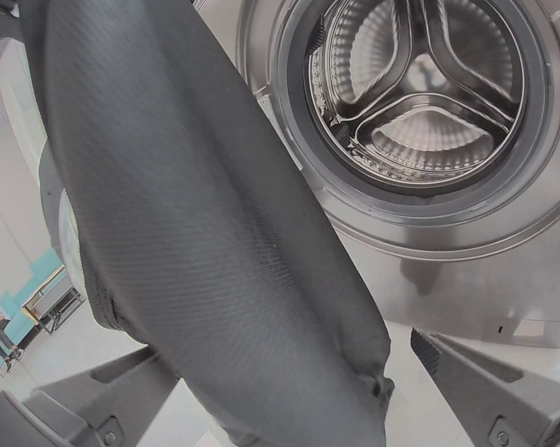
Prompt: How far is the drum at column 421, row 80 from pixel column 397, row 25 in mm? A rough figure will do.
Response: 129 millimetres.

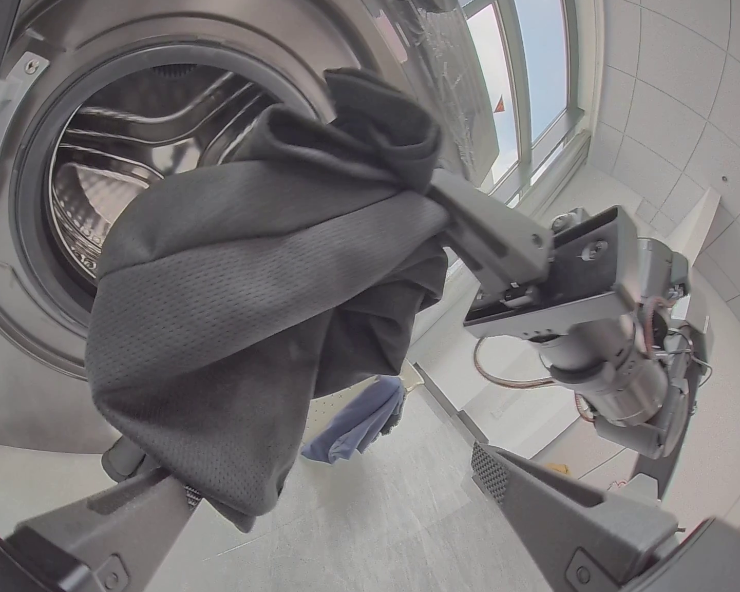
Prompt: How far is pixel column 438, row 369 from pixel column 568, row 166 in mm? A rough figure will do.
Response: 2298 millimetres.

